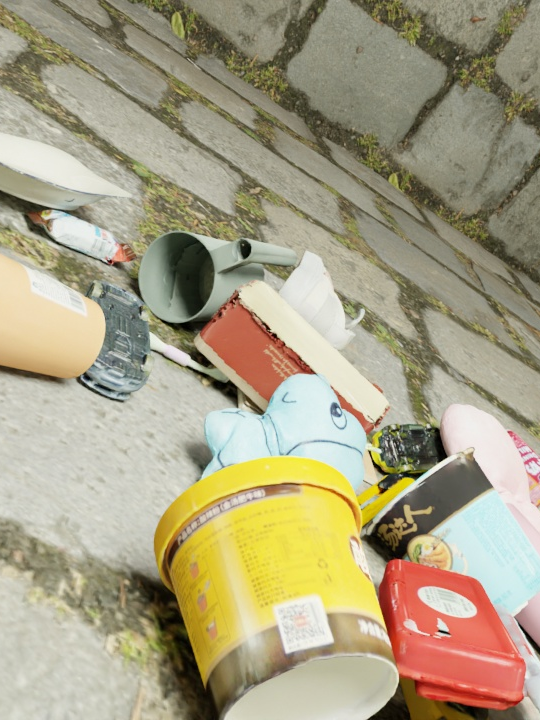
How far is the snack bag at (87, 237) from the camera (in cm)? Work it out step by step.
Opposite edges: (28, 213), (134, 259)
True size across the view ≈ 10.8 cm
Size in the image = √((134 − 28)² + (259 − 213)²) = 116 px
Focal length ≈ 920 px
Distance = focal length × true size / size in the image = 920 × 10.8 / 116 = 85.7 cm
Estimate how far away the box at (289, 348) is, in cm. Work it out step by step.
Opposite edges: (227, 300), (368, 433)
True size across the view ≈ 16.9 cm
Size in the image = √((368 − 227)² + (433 − 300)²) = 194 px
Distance = focal length × true size / size in the image = 920 × 16.9 / 194 = 80.1 cm
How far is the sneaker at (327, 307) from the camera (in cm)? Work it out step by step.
Opposite edges: (289, 275), (354, 336)
True size across the view ≈ 9.3 cm
Size in the image = √((354 − 289)² + (336 − 275)²) = 89 px
Distance = focal length × true size / size in the image = 920 × 9.3 / 89 = 96.1 cm
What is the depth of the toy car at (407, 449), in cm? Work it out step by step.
Opposite edges: (368, 449), (444, 449)
True size across the view ≈ 7.4 cm
Size in the image = 444 − 368 = 76 px
Distance = focal length × true size / size in the image = 920 × 7.4 / 76 = 89.6 cm
